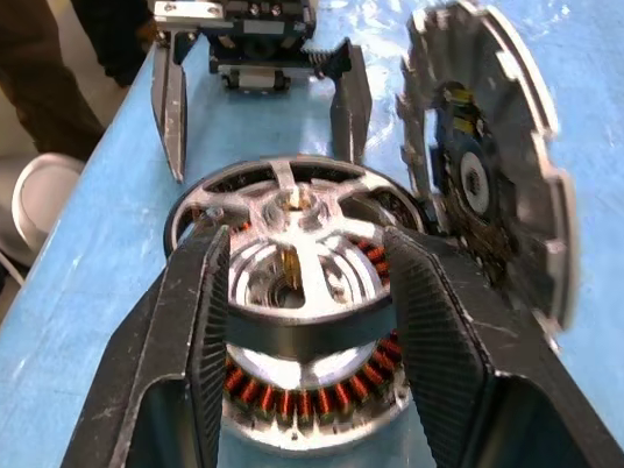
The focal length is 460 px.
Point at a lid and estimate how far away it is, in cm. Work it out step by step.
Pixel: (496, 192)
Edges: (448, 4), (516, 298)
Span in the image = sqrt((516 - 448)^2 + (298 - 4)^2) = 302 px
Physical span ≈ 6.7 cm
Distance = focal length * physical span / span in the image = 460 * 6.7 / 302 = 10.2 cm
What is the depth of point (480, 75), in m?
0.10
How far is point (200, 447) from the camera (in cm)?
6.2
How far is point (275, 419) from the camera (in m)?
0.15
